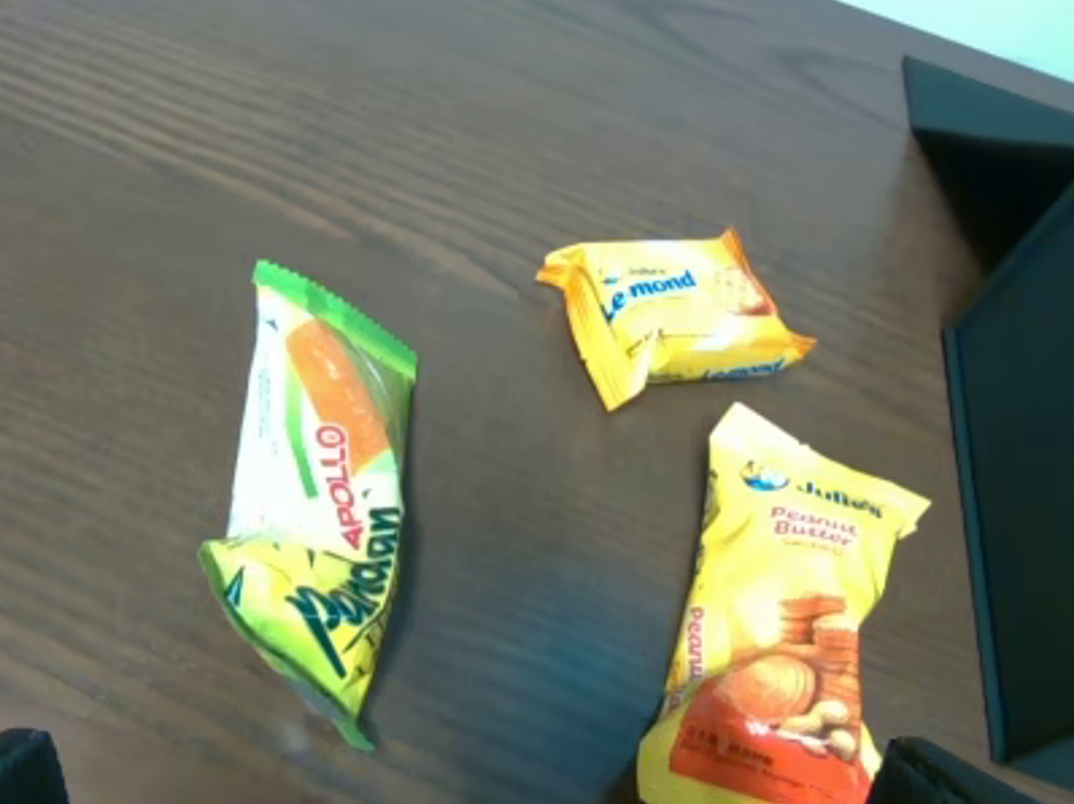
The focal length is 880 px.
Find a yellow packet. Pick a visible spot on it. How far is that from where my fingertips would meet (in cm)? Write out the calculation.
Where the fingertips would meet: at (451, 779), depth ≈ 9.5 cm
Yellow packet: at (673, 308), depth ≈ 28.3 cm
Forward = object depth - fingertip depth = 28.3 - 9.5 = 18.8 cm
Right of the fingertips ≈ 7.0 cm
Down from the fingertips ≈ -8.6 cm
Straight-line distance = sqrt(forward^2 + right^2 + down^2) = sqrt(18.8^2 + 7.0^2 + (-8.6)^2) = 21.8 cm
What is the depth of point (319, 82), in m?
0.361
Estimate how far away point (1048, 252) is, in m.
0.286
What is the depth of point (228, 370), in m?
0.263
